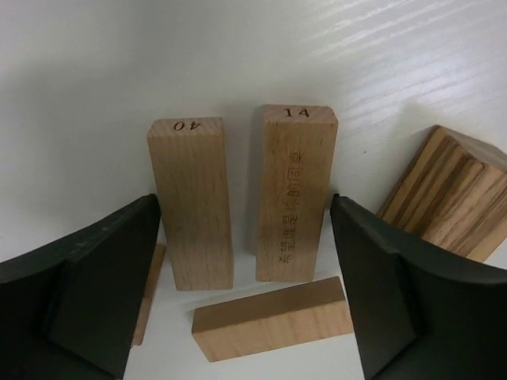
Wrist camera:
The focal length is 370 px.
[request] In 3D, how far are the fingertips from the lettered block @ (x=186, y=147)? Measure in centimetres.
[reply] 3.7
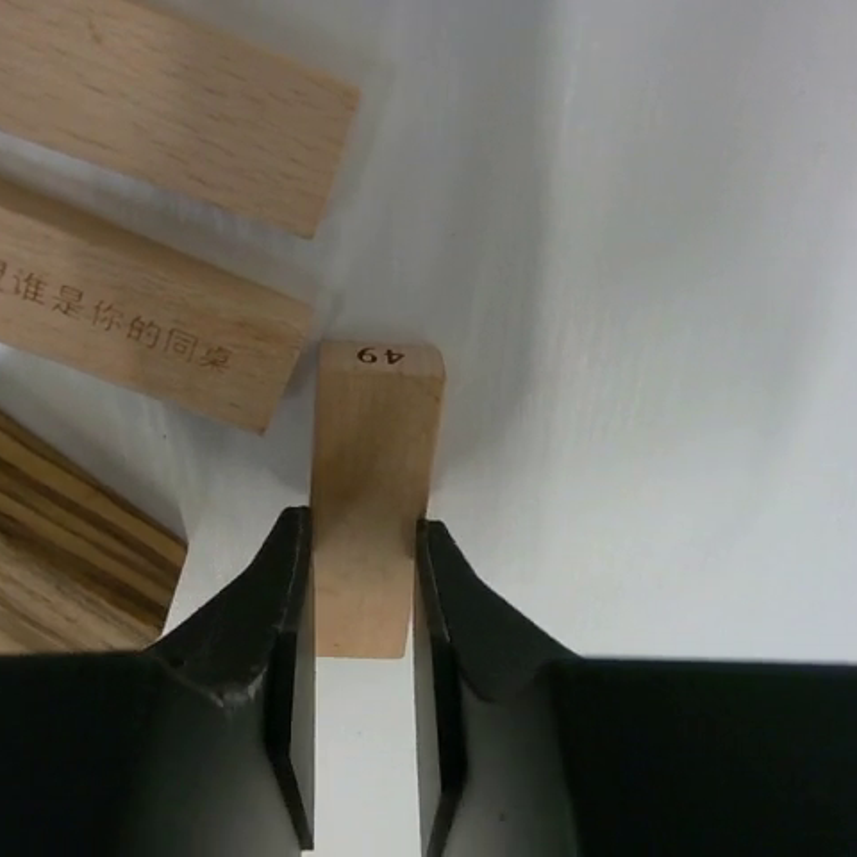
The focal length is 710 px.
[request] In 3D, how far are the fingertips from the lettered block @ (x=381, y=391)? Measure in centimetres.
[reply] 3.7
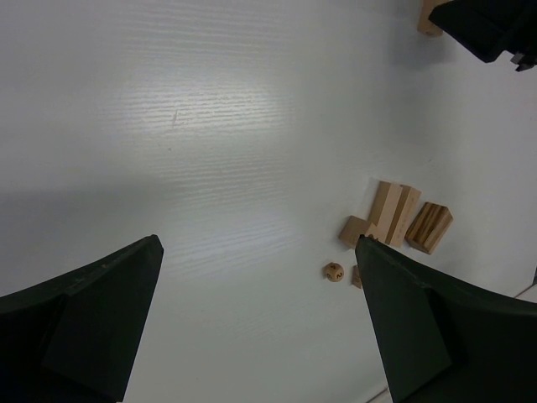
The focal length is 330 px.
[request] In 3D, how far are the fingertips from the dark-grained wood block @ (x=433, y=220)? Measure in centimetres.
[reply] 34.3
